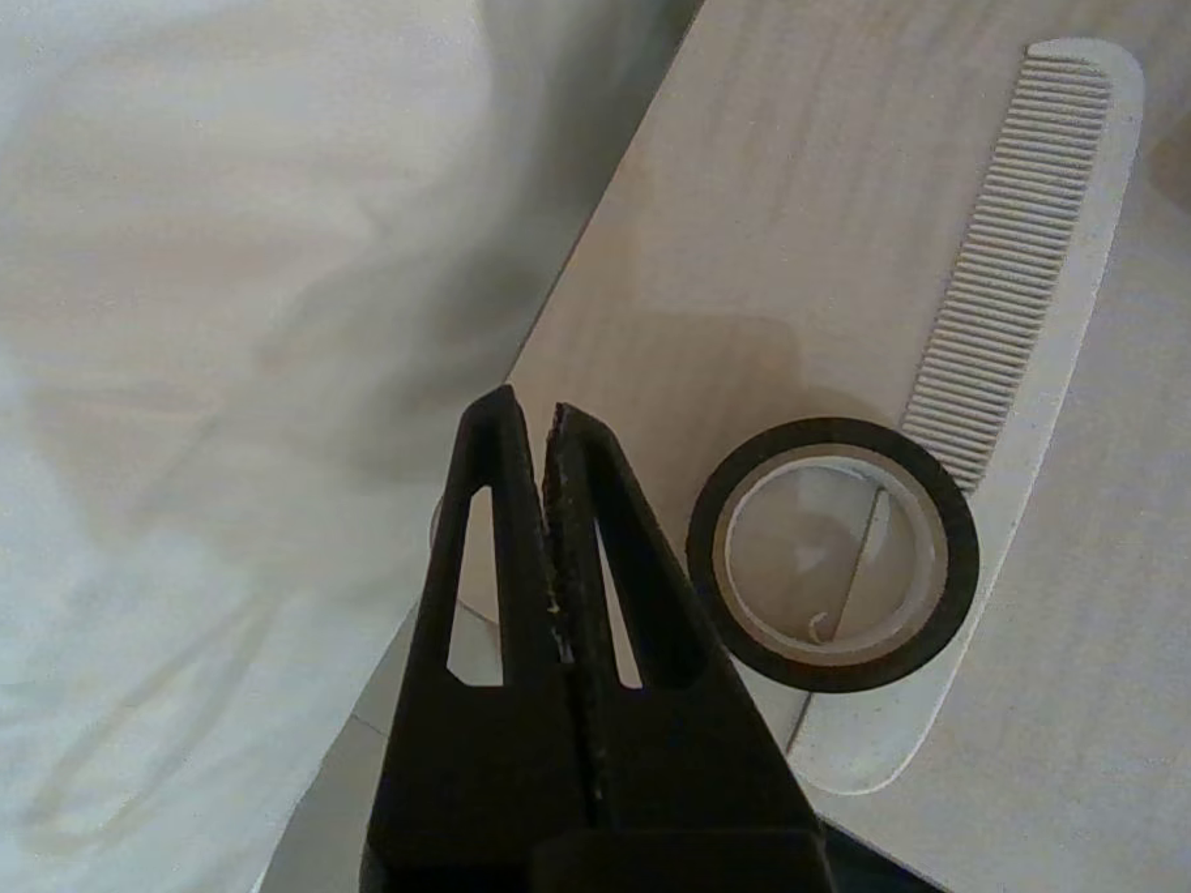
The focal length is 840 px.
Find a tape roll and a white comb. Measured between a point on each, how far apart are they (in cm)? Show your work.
Tape roll: at (848, 665), depth: about 17.2 cm
White comb: at (1004, 338), depth: about 17.7 cm
Gap in the image plane: about 7.7 cm
Depth gap = 17.7 - 17.2 = 0.5 cm
Total distance = sqrt(gap in the image plane^2 + depth gap^2) = sqrt(7.7^2 + 0.5^2) = 7.7 cm
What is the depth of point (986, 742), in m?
0.174
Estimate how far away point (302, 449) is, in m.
0.217
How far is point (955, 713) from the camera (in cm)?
17.6
